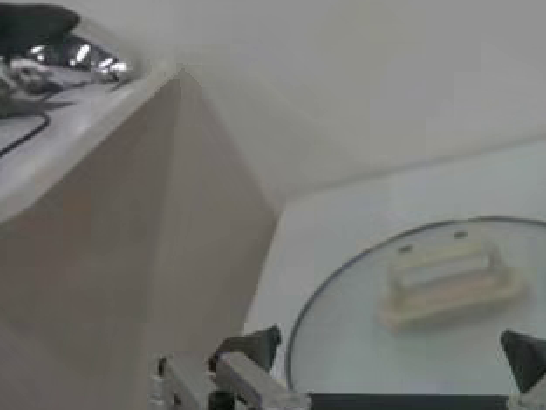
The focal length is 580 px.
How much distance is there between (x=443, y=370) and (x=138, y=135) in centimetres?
50.6

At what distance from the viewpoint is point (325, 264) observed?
587 millimetres

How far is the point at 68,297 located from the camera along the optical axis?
0.917m

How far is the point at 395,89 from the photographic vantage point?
2.177ft

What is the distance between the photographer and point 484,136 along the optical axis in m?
0.666

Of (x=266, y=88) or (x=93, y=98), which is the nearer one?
(x=93, y=98)

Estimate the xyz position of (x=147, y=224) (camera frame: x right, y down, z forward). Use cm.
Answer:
(-16.7, 2.6, 82.8)

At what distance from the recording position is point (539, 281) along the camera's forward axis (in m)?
0.447

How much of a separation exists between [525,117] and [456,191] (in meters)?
0.134

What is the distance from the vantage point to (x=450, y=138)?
67.6cm

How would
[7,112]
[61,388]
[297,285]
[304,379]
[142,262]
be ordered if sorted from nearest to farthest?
1. [304,379]
2. [297,285]
3. [7,112]
4. [142,262]
5. [61,388]

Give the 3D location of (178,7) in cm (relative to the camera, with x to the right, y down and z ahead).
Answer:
(-10.3, -22.3, 67.4)

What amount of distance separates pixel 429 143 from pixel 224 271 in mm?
346

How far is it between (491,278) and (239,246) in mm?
453

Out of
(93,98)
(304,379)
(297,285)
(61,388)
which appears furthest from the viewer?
(61,388)

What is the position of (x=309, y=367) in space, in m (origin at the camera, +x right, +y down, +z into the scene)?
(0.031, 0.130, 0.464)

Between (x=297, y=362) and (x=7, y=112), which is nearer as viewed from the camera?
(x=297, y=362)

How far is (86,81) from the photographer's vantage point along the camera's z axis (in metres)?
0.654

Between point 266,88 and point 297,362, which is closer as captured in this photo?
point 297,362

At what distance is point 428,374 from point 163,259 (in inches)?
20.31

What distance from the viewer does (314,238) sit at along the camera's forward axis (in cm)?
63.9

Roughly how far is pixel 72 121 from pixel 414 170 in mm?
380

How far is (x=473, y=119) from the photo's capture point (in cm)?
65.9
